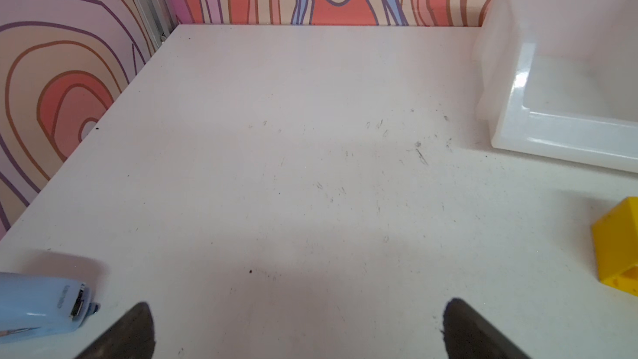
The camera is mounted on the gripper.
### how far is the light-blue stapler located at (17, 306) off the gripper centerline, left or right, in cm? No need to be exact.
14 left

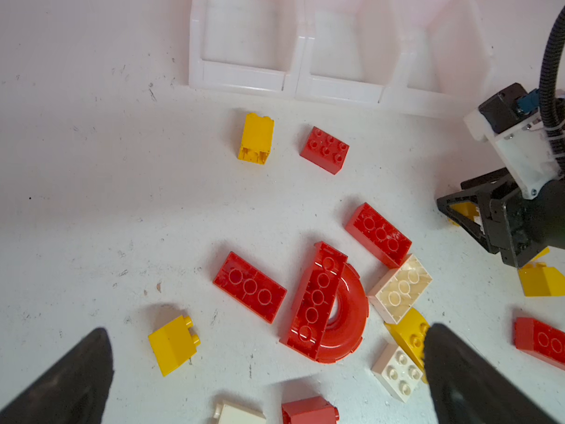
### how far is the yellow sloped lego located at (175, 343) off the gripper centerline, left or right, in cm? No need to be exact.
7 left

